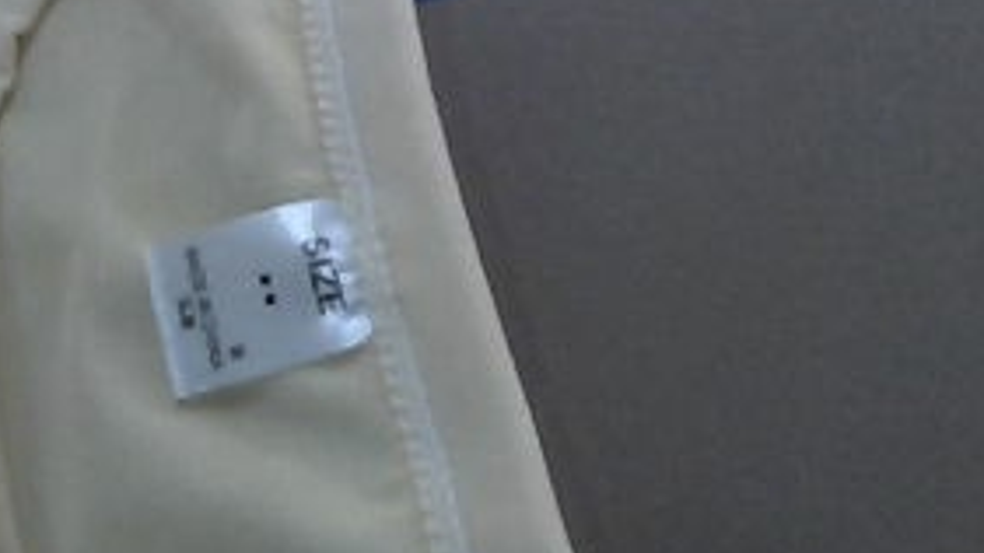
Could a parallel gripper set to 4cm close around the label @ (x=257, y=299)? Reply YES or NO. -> YES
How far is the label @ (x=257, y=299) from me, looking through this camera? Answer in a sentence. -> The camera is separated from the label @ (x=257, y=299) by 20.4cm.
